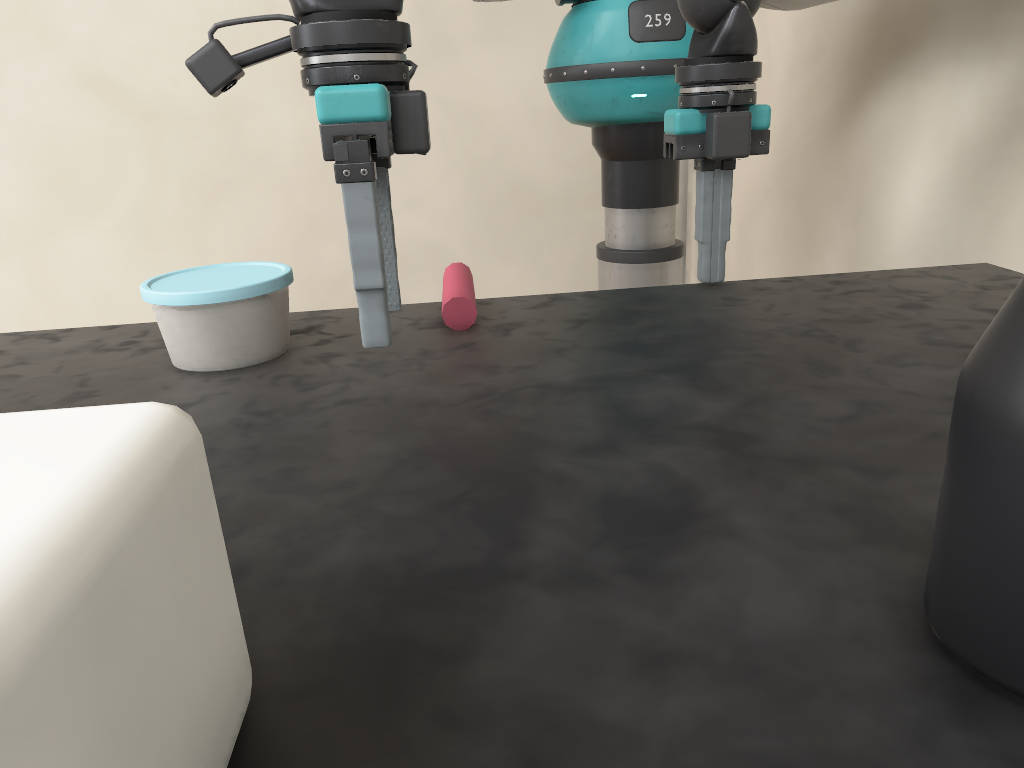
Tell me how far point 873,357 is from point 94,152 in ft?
6.240

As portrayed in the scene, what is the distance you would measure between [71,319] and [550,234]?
125.6 cm

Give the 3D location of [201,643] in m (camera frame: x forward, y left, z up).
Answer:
(0.185, 0.075, -0.063)

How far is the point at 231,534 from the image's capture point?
1.062 ft

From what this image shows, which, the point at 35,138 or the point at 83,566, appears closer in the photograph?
the point at 83,566

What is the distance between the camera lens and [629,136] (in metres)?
0.938

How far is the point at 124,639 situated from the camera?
0.146 metres

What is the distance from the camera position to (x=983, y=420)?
0.674 feet

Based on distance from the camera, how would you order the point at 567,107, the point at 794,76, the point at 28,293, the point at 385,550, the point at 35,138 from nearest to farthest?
the point at 385,550 → the point at 567,107 → the point at 794,76 → the point at 35,138 → the point at 28,293

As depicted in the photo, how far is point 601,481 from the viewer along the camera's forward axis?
350mm

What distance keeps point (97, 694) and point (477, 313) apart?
20.66 inches

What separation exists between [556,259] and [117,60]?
114.1 centimetres

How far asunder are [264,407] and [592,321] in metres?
0.264

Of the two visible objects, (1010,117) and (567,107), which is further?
(567,107)

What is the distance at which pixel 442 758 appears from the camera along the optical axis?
0.206m

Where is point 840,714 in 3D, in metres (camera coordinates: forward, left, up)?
(0.213, -0.092, -0.093)

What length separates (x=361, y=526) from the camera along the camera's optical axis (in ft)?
1.063

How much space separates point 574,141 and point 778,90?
0.624 meters

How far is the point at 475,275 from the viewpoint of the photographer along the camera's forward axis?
2.002 meters

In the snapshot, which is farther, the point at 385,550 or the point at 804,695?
the point at 385,550

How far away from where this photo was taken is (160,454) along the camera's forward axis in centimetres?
17.4

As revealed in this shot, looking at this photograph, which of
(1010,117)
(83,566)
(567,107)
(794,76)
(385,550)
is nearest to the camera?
(83,566)

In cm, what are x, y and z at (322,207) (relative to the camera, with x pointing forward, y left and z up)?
(191.3, 47.7, 44.4)
